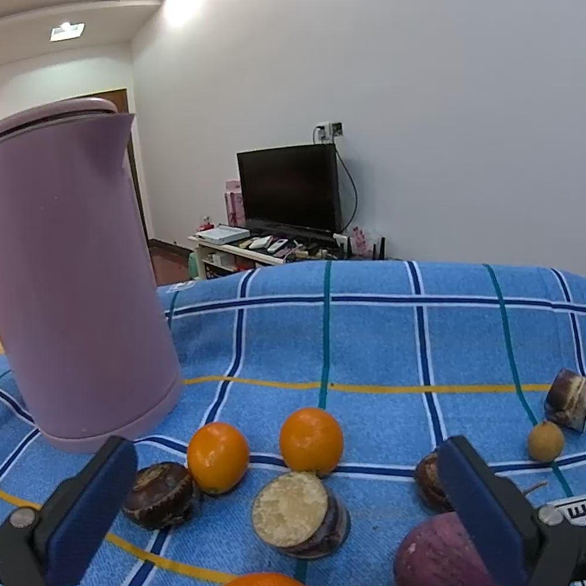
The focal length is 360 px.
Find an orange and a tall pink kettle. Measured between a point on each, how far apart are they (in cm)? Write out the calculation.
Orange: pixel (219, 456), depth ≈ 18.6 cm
Tall pink kettle: pixel (48, 211), depth ≈ 16.2 cm
Difference in the image plane ≈ 16.6 cm
Depth difference = 18.6 − 16.2 = 2.4 cm
Distance = √(difference in the image plane² + depth difference²) = √(16.6² + 2.4²) = 16.8 cm
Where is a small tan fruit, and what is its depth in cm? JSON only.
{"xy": [547, 440], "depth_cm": 17.2}
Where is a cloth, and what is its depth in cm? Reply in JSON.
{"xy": [415, 355], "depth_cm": 27.4}
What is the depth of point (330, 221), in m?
1.666
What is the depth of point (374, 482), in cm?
18.8
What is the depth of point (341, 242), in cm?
157.4
